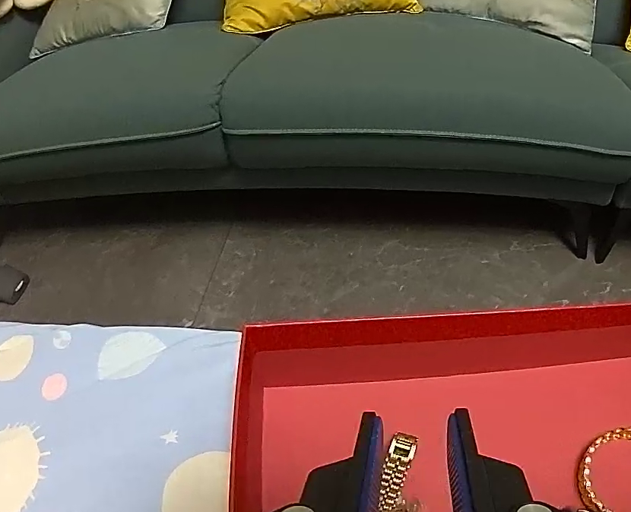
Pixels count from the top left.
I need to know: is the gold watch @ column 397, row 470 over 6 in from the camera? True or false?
True
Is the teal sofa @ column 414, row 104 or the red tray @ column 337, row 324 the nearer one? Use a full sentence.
Of the teal sofa @ column 414, row 104 and the red tray @ column 337, row 324, the shallower in depth is the red tray.
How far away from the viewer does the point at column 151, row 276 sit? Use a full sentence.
The point at column 151, row 276 appears at a camera distance of 36.6 in.
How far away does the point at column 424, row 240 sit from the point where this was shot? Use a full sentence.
The point at column 424, row 240 appears at a camera distance of 37.3 in.
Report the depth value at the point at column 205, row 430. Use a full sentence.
In this image, the depth of the point at column 205, row 430 is roughly 8.9 in.
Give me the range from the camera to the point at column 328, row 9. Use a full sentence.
The point at column 328, row 9 has a depth from the camera of 35.2 in.
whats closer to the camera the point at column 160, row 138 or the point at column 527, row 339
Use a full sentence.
Checking the point at column 160, row 138 against the point at column 527, row 339, the one with less depth is the point at column 527, row 339.
